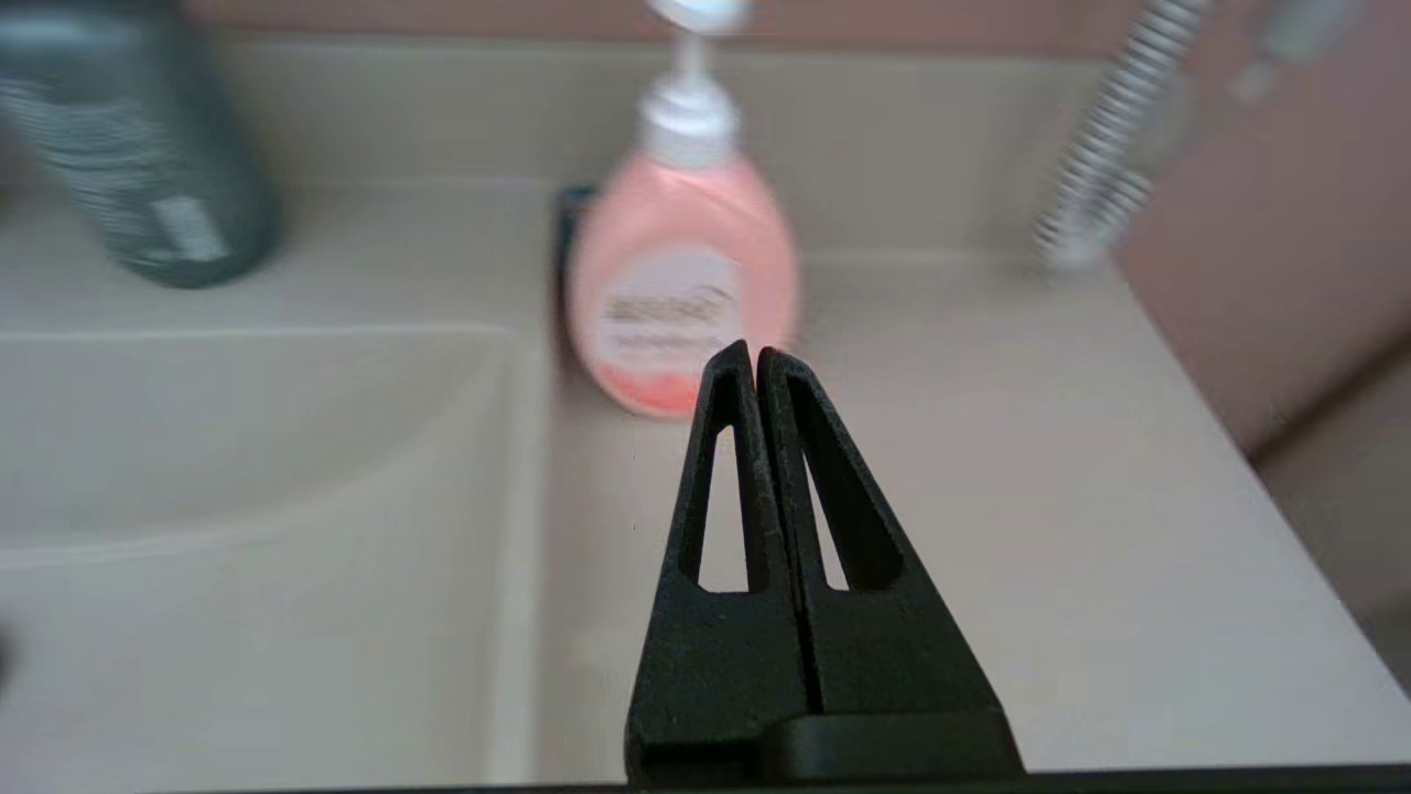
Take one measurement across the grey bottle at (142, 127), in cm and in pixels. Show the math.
Actual size ≈ 7.5 cm
Edges: (50, 169), (222, 91)
Size in the image = √((222 − 50)² + (169 − 91)²) = 189 px
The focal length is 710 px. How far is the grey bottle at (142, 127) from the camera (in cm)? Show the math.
Distance from the camera = focal length × actual size ÷ size in the image = 710 × 7.5 ÷ 189 = 28.2 cm
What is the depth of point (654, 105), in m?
0.264
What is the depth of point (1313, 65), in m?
0.414
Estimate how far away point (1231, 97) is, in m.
0.406
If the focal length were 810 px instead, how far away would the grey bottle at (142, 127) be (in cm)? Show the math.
Distance from the camera = focal length × actual size ÷ size in the image = 810 × 7.5 ÷ 189 = 32.1 cm
